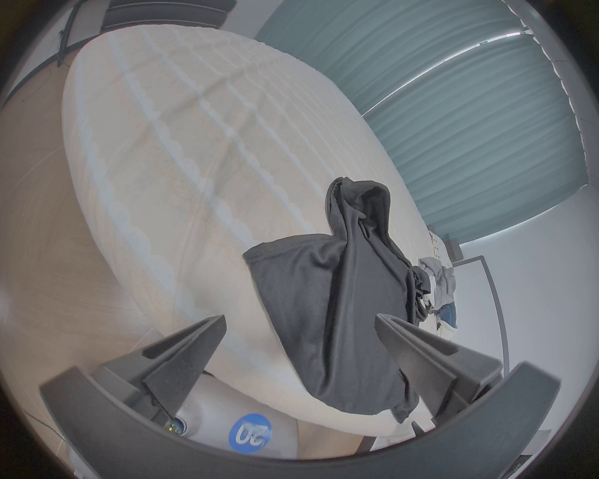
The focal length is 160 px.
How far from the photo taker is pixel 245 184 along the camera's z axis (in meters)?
0.17

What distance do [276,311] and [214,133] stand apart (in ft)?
0.67

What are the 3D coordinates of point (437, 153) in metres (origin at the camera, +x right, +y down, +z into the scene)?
(1.241, -0.770, 1.061)

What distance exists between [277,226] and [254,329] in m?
0.10

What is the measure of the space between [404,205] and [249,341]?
0.89 m

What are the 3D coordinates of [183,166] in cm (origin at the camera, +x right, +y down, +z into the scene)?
(-11.0, -6.9, 12.6)

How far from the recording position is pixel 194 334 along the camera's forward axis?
0.208ft

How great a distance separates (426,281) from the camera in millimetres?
405

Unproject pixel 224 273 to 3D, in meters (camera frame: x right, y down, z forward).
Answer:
(-0.062, 0.029, 0.126)

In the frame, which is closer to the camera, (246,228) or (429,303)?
(246,228)

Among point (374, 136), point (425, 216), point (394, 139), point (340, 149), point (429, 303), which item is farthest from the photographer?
point (425, 216)

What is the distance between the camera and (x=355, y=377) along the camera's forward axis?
174 millimetres

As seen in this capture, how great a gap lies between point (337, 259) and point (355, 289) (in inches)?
2.30

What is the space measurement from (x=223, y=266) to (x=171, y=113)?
0.18 m

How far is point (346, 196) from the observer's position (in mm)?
253

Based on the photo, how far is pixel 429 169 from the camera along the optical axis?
1.18m

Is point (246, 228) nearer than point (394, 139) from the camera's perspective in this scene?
Yes

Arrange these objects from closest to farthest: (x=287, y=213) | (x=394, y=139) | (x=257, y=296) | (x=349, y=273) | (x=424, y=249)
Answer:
(x=257, y=296) → (x=287, y=213) → (x=349, y=273) → (x=424, y=249) → (x=394, y=139)

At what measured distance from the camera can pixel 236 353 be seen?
112mm

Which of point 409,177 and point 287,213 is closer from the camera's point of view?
point 287,213

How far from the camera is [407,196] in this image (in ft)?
3.11

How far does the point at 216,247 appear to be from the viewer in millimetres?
128

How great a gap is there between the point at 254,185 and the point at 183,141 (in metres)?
0.09
